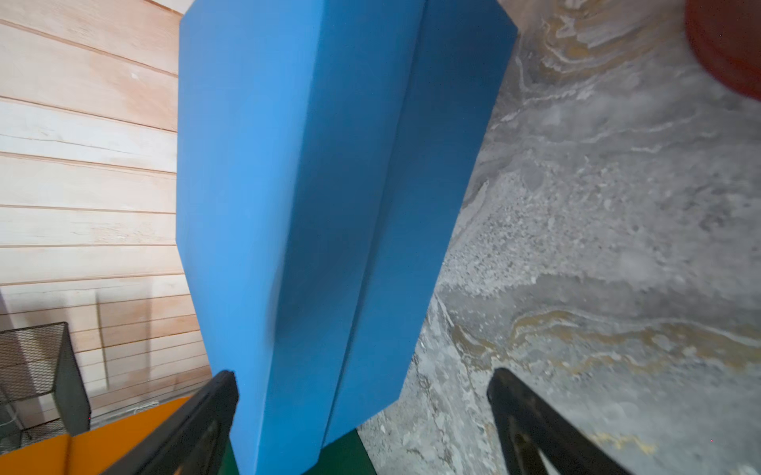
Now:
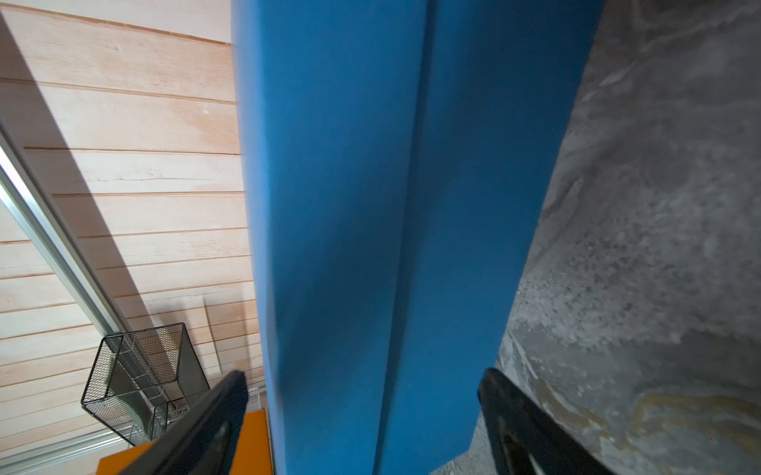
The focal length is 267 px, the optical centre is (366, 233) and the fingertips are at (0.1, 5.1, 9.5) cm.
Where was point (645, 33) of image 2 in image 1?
[525, 94]
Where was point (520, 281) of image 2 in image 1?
[445, 254]
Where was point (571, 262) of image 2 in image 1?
[479, 238]
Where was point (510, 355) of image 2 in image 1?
[435, 312]
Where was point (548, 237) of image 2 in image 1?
[466, 221]
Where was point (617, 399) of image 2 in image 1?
[502, 327]
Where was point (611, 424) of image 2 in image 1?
[498, 346]
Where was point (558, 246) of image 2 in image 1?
[471, 227]
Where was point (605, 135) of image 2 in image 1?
[502, 153]
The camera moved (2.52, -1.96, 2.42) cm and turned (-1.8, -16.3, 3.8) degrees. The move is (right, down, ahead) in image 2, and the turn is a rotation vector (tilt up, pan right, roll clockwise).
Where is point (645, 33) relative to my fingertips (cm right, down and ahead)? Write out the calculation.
Match in image 1: (525, 94)
Lens distortion: small
With the camera's turn undone = (525, 94) rotated by (1.8, 16.3, -3.8) degrees = (644, 29)
Shift in y = 29 - 33 = -4 px, too small to triangulate
Depth: about 8.5 cm
Right of the camera: about 8.9 cm
Down from the camera: about -5.9 cm
From the fingertips = (right, down, depth) - fingertips = (8.9, -5.9, 8.5) - (0.1, 5.1, 9.5) = (8.8, -11.0, -1.0) cm
Between the fingers? no
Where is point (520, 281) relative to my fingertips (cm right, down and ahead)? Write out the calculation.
Match in image 1: (445, 254)
Lens distortion: small
With the camera's turn undone = (445, 254) rotated by (1.8, 16.3, -3.8) degrees = (539, 239)
Shift in y = 239 - 281 = -42 px
Pixels from centre = 239 - 233 = 6 px
Depth = (focal length * move down - pixels from centre * move ahead) / shift = (267 * (-1.96) - 6 * 2.42) / (-42) = (-523.32 - 14.52) / (-42) = -537.84 / (-42) = 12.8 cm
Right of the camera: about 7.4 cm
Down from the camera: about 2.1 cm
From the fingertips = (right, down, depth) - fingertips = (7.4, 2.1, 12.8) - (0.1, 5.1, 9.5) = (7.3, -3.0, 3.3) cm
Between the fingers? no
